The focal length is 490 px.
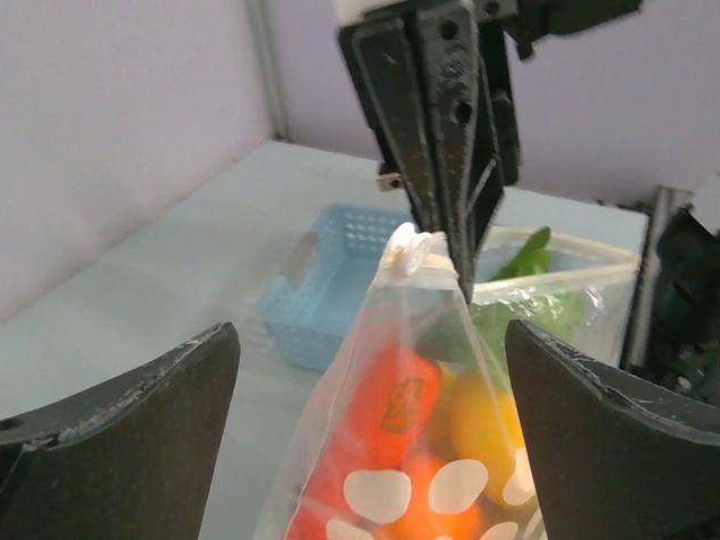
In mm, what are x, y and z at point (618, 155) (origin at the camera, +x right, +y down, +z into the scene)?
(400, -177, 732)

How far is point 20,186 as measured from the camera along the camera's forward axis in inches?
24.61

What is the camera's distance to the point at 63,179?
26.33 inches

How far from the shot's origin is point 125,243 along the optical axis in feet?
2.416

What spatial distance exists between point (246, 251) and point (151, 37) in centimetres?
35.4

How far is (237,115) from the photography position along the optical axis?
92.0 centimetres

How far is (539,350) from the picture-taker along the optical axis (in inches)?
4.62

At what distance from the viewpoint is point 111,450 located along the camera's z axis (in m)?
0.079

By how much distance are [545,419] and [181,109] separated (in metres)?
0.831

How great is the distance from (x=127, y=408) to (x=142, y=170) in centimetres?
77.5

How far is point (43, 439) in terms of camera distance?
63mm

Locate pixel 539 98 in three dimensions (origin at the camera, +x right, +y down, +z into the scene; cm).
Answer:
(27.9, -26.6, 73.8)

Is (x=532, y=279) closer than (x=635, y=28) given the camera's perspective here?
Yes

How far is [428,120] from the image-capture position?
0.676 ft

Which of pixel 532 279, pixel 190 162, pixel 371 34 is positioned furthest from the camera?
pixel 190 162

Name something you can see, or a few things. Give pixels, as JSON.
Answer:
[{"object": "slider", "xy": [407, 250]}, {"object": "food", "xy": [398, 390]}]

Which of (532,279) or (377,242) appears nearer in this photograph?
(532,279)

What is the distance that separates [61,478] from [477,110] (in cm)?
18.7
